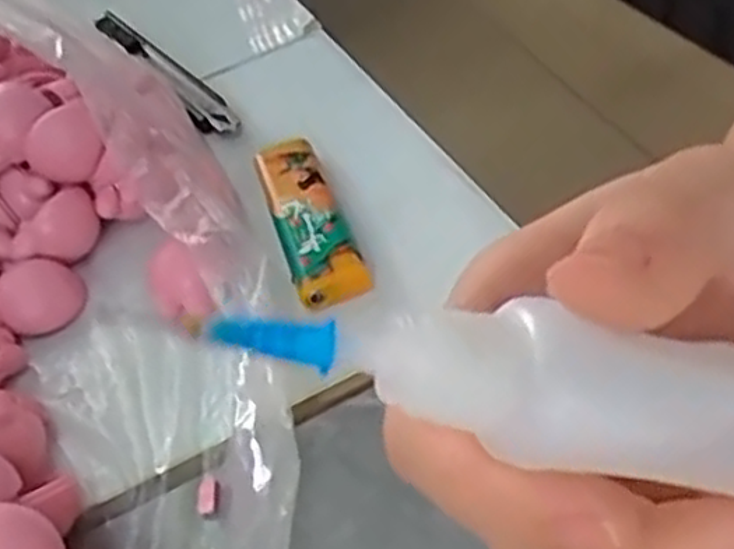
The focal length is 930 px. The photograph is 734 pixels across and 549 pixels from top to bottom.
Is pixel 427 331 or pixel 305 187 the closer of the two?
pixel 427 331

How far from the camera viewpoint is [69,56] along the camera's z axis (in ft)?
1.071

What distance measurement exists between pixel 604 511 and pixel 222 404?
17.1 centimetres

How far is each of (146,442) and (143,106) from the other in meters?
0.131

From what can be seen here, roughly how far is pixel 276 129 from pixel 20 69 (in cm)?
11.2

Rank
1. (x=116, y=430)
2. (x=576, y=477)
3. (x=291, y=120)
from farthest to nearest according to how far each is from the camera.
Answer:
(x=291, y=120) > (x=116, y=430) > (x=576, y=477)

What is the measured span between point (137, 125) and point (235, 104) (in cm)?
6.9

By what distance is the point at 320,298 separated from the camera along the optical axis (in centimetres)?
29.5

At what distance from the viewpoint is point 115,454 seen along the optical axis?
272 millimetres

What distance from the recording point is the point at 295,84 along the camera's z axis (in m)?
0.398

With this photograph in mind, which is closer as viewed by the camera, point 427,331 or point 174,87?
point 427,331

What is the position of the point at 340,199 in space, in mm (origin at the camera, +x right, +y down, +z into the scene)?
(-9, -26, 324)

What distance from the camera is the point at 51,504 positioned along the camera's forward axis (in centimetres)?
23.9

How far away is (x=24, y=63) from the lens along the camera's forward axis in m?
0.392

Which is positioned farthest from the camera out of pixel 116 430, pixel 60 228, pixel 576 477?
pixel 60 228

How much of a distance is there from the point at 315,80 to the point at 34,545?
24.5 cm

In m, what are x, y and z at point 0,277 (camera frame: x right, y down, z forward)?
(-0.124, 0.001, 0.317)

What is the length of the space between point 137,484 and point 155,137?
0.120 m

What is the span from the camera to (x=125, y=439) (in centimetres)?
27.3

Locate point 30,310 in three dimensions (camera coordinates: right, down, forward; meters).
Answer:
(-0.113, 0.012, 0.312)

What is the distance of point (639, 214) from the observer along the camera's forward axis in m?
0.136

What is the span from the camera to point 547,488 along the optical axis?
126 millimetres
